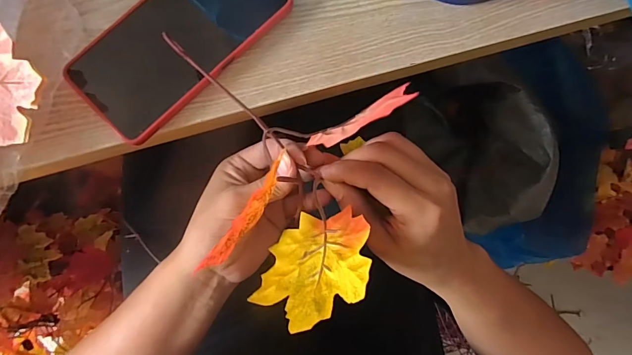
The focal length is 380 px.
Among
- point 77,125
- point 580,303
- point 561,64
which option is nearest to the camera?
point 77,125

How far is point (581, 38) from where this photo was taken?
32.08 inches

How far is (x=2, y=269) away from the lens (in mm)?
583

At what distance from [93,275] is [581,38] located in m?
1.138

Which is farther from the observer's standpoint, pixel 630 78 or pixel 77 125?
pixel 630 78

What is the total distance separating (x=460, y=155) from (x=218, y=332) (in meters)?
0.568

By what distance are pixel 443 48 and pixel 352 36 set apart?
7.5cm

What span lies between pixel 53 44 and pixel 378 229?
276 mm

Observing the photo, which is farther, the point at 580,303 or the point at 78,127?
the point at 580,303

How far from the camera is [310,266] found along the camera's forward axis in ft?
0.843

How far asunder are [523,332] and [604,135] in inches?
26.21

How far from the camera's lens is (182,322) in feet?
0.963

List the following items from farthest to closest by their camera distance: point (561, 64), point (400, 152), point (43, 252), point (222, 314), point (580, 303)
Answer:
point (580, 303) > point (561, 64) > point (43, 252) > point (222, 314) > point (400, 152)

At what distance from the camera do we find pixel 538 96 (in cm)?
92.5

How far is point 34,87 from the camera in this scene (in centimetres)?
23.5

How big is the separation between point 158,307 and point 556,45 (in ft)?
3.220

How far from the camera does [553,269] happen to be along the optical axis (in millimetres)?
1038

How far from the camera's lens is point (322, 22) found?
0.302m

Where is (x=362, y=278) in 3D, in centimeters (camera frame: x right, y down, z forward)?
(2.6, 5.7, 21.3)

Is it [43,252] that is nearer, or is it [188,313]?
[188,313]

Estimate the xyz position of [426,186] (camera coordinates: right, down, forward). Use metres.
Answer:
(0.072, 0.006, 0.244)

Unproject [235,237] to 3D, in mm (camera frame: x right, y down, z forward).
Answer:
(-48, 35, 222)

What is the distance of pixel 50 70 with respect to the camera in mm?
282
